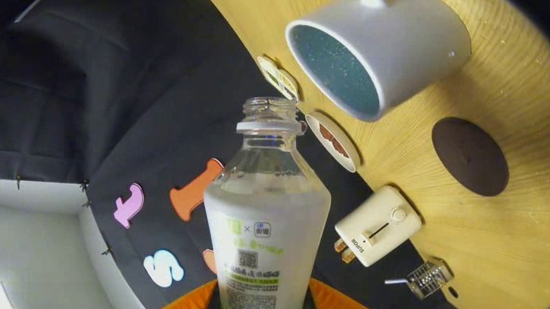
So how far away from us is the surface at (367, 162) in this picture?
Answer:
Roughly 46.4 cm.
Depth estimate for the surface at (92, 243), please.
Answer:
Roughly 184.6 cm.
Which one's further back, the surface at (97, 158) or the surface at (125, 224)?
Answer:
It would be the surface at (97, 158).
